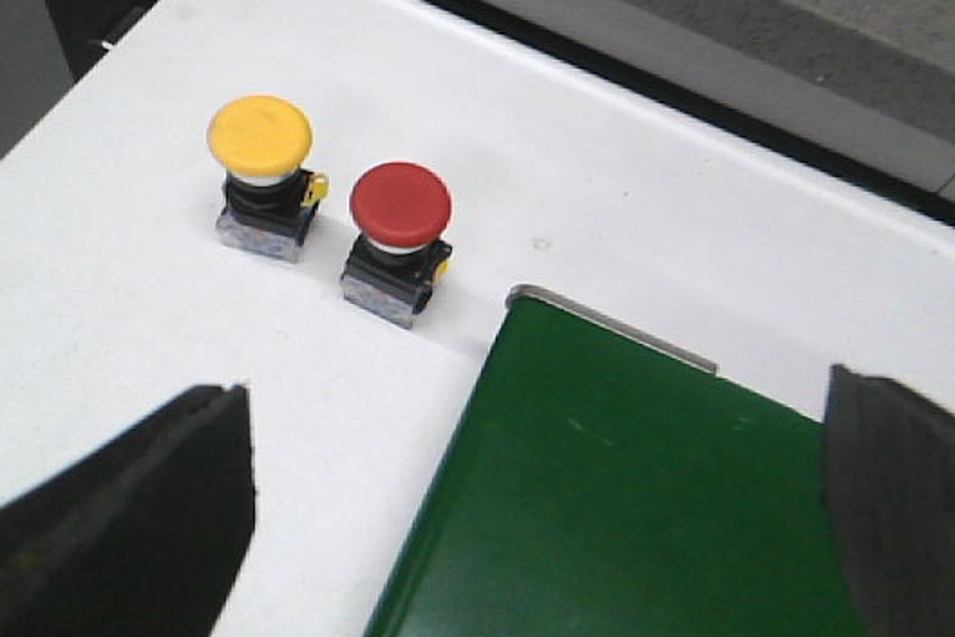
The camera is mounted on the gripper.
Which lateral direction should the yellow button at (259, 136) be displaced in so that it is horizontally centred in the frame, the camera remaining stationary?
right
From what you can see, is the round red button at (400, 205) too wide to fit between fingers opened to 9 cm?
no
